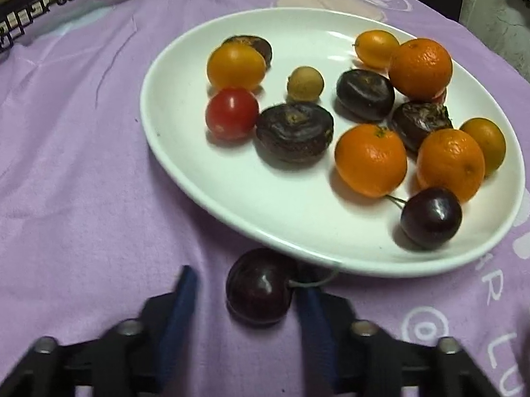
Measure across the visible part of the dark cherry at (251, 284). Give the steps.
Physical size ≈ 2.6 cm
Edges: (227, 277), (291, 298)
Size in pixels = sqrt((291 - 227)^2 + (298 - 277)^2) = 67 px
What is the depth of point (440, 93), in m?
0.148
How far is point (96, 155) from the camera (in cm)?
16.8
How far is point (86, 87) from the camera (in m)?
0.213
